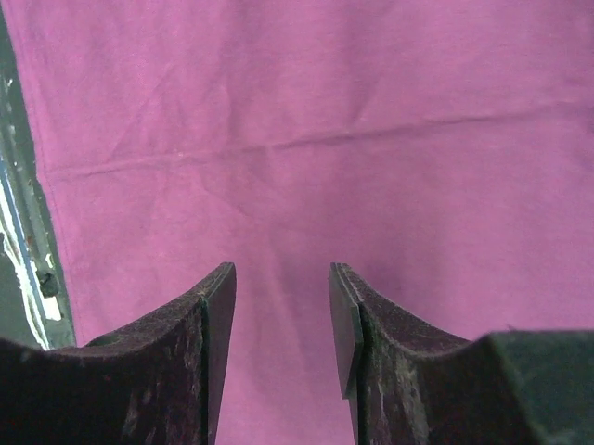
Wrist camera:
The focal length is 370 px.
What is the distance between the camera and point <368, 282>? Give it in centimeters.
About 17.4 centimeters from the camera.

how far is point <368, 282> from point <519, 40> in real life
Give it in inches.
4.6 inches or so.

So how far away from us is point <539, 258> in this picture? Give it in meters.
Approximately 0.151 meters.

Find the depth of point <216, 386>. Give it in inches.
Roughly 4.2 inches from the viewpoint.

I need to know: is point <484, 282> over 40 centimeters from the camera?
No

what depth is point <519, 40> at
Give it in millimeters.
Somewhere near 137 millimeters.

